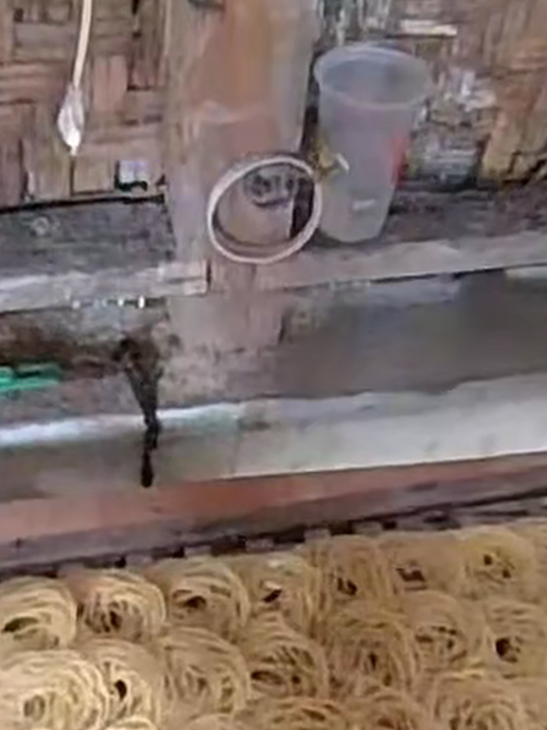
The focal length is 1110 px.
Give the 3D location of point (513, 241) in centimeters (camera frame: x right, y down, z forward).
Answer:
(19.7, -10.2, 91.9)

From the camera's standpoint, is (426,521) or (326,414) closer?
(426,521)

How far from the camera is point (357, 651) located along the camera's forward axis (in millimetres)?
732

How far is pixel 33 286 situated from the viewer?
0.82m

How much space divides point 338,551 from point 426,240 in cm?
27.7

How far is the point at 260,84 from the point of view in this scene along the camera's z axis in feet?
2.41

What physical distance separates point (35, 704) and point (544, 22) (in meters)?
0.61

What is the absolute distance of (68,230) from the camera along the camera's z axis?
0.86 m

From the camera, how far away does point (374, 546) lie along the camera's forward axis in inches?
30.72

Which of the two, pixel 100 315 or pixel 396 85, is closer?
pixel 396 85

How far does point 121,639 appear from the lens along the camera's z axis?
28.47 inches

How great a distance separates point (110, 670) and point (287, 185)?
1.173 feet

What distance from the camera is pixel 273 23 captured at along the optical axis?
2.305 ft

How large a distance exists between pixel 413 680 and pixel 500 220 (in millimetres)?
388

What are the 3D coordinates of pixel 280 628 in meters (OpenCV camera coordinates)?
(0.004, 0.175, 0.737)

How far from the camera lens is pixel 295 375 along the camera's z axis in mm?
923

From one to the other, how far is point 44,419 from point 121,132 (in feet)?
0.76

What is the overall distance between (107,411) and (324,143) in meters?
0.27

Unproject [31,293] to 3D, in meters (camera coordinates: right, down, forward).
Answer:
(-0.183, -0.054, 0.827)

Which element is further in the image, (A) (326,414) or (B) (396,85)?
(A) (326,414)

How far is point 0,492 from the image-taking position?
858 mm
